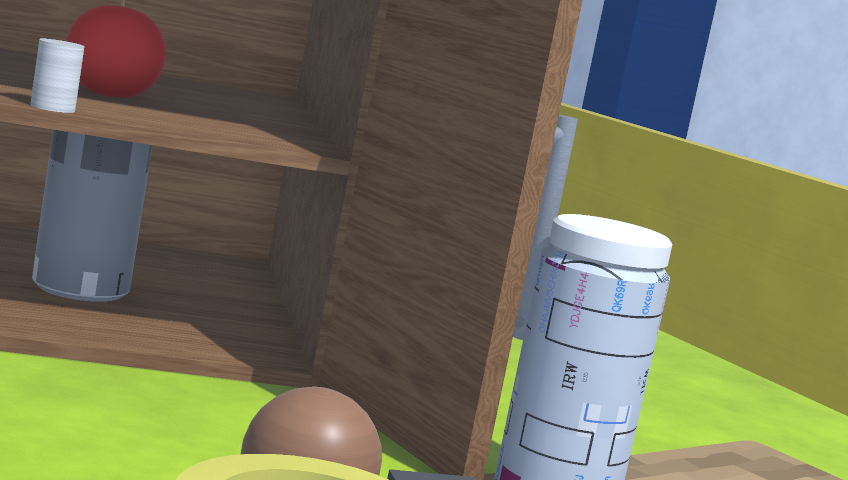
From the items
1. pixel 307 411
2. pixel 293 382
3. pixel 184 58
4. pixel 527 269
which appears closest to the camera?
pixel 307 411

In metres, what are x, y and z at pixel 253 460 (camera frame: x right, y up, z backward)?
(-0.074, -0.095, -0.631)

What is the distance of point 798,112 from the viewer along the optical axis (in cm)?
327.8

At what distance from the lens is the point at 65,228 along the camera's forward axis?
37.88 inches

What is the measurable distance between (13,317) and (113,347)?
0.072 metres

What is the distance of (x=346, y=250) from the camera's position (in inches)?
34.96

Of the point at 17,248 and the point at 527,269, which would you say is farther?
the point at 17,248

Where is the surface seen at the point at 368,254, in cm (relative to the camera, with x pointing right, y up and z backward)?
(-3.3, -0.9, -86.7)

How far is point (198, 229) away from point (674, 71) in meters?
2.341

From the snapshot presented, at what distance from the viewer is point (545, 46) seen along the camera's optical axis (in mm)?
737

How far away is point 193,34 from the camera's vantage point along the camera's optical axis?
1150mm

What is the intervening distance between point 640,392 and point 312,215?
1.042 feet

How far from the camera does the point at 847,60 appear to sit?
10.525ft

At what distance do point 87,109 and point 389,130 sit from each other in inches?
7.37

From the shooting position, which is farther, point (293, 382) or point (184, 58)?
point (184, 58)

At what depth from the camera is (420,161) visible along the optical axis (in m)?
0.826

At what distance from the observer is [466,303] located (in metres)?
0.782
